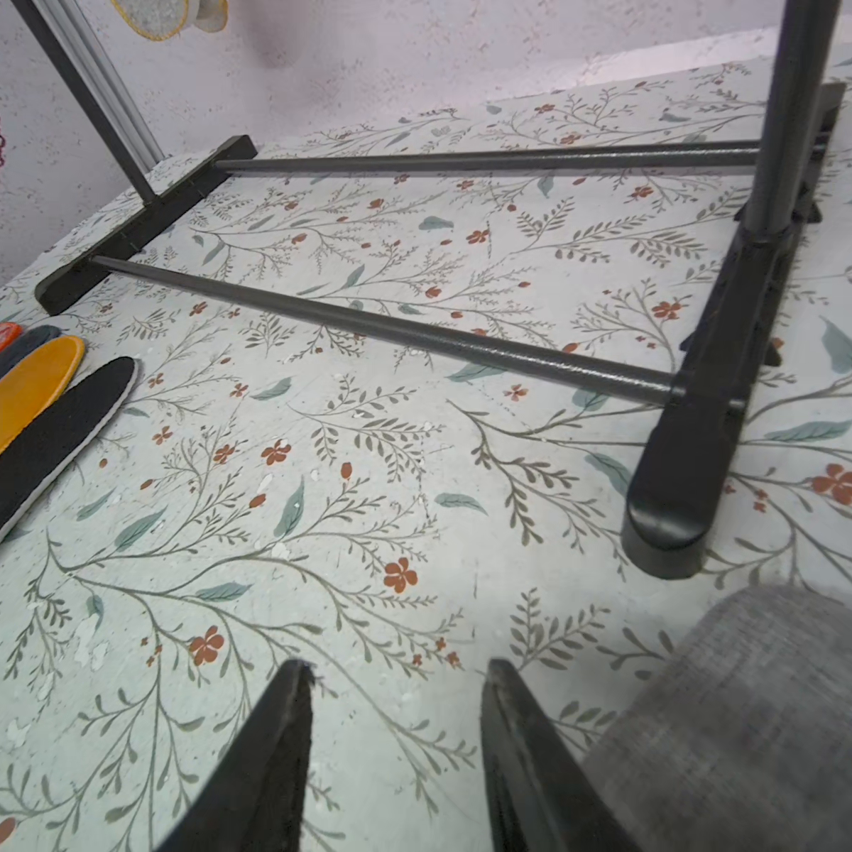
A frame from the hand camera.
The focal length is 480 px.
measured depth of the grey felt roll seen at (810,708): 11.3 centimeters
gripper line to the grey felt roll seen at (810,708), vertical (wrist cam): down: 2.0 centimeters
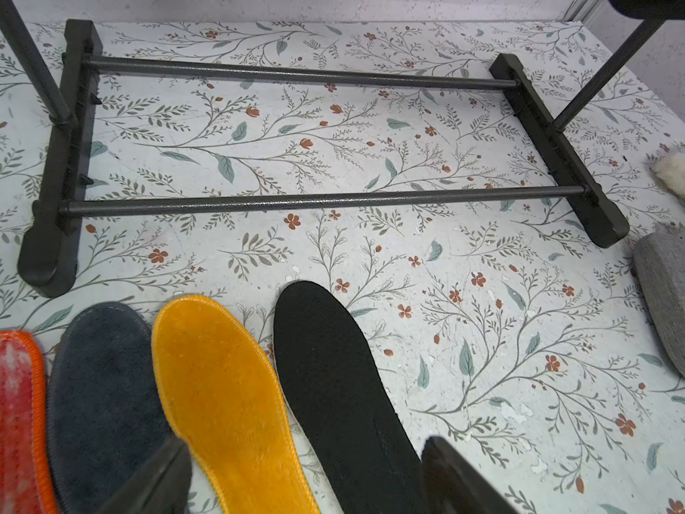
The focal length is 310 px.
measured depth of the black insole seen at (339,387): 24.3 centimeters
